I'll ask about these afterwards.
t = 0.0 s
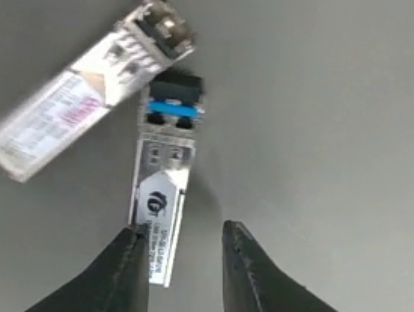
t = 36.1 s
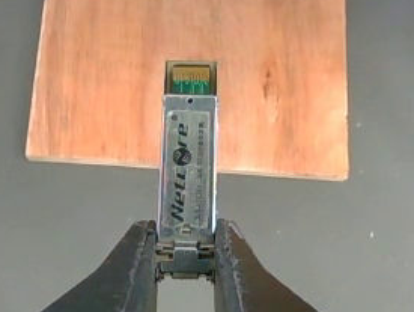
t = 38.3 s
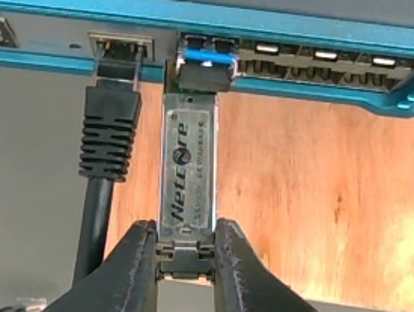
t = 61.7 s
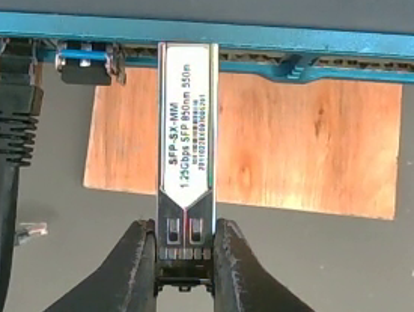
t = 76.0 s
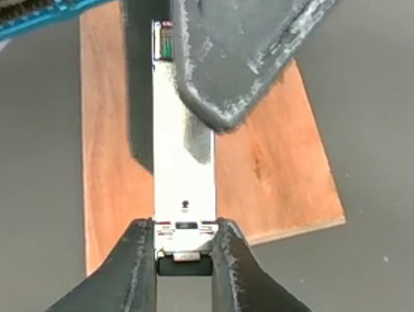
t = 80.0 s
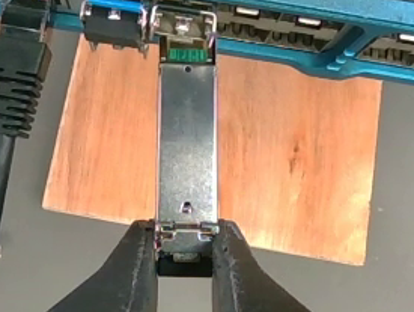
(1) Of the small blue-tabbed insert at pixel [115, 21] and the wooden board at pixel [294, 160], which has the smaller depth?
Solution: small blue-tabbed insert
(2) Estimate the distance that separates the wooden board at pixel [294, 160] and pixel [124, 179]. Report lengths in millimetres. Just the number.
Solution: 120
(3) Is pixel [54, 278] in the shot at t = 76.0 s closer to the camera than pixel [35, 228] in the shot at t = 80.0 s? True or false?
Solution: False
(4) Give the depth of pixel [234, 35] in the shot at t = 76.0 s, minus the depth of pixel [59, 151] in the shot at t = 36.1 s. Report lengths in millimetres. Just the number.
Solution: -292
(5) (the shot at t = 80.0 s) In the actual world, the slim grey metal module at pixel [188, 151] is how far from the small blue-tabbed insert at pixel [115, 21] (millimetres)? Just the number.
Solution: 32
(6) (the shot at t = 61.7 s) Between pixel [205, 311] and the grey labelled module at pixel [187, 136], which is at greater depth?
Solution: pixel [205, 311]
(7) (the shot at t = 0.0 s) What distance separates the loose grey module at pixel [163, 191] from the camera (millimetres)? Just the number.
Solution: 145
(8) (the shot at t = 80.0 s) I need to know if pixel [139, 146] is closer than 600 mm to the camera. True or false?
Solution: True
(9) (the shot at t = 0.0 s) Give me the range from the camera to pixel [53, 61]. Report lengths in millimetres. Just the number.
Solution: 136
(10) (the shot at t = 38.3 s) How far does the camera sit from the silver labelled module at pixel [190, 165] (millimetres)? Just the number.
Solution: 143
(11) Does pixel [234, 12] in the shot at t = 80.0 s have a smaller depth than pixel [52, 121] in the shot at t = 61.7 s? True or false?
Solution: True
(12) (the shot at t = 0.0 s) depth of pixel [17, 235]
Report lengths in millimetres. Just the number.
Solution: 161
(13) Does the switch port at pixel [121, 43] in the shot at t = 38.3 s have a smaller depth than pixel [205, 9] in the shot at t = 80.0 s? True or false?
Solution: False
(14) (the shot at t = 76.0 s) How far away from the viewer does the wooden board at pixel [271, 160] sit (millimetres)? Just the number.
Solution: 520
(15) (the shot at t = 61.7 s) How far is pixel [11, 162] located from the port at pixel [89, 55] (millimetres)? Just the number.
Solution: 39
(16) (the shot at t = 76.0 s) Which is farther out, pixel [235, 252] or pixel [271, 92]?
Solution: pixel [271, 92]
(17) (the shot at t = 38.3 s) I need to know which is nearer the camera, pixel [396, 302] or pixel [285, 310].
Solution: pixel [285, 310]
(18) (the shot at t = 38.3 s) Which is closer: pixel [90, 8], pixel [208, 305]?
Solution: pixel [90, 8]
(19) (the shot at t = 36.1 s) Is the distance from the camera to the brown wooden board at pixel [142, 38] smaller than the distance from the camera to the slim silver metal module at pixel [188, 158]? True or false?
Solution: False
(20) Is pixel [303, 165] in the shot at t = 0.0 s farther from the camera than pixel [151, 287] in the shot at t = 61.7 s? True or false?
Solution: True
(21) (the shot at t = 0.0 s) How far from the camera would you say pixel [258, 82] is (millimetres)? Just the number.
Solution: 138
